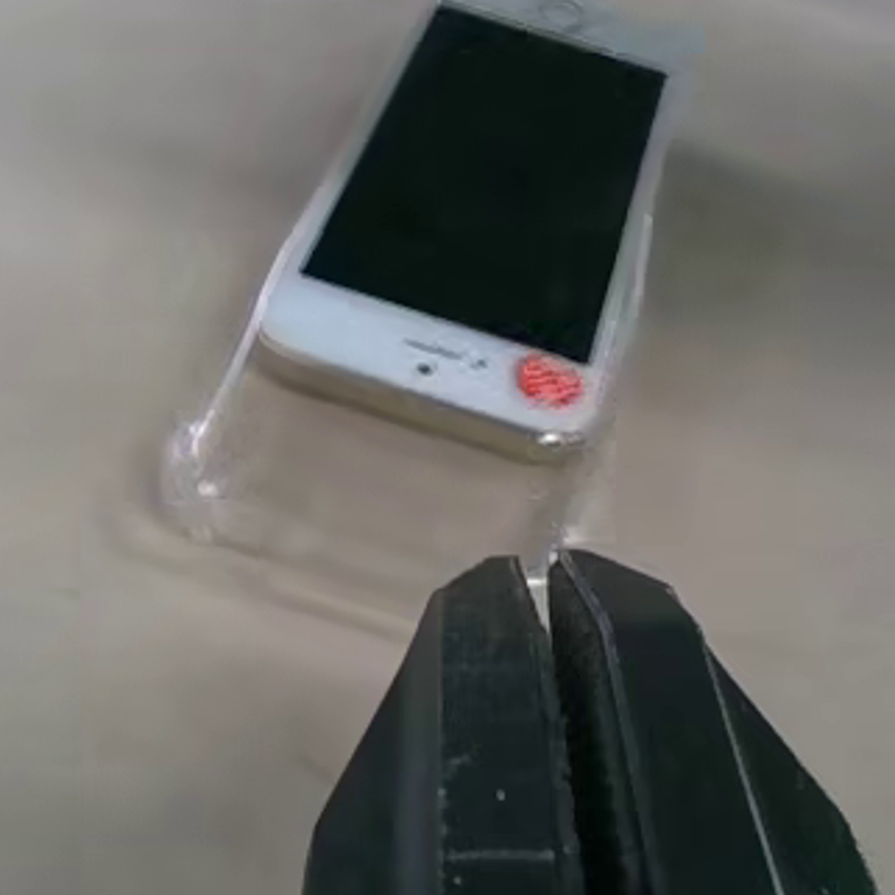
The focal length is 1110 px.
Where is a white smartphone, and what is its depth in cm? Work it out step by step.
Pixel: (453, 285)
Opposite edges: (342, 157), (639, 259)
Span in pixels = √((639 - 342)² + (259 - 157)²) = 314 px
Real span ≈ 5.2 cm
Depth = focal length × real span / span in pixels = 1110 × 5.2 / 314 = 18.4 cm
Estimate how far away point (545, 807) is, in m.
0.06
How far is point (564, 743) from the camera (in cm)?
6.9
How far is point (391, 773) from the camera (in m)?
0.07
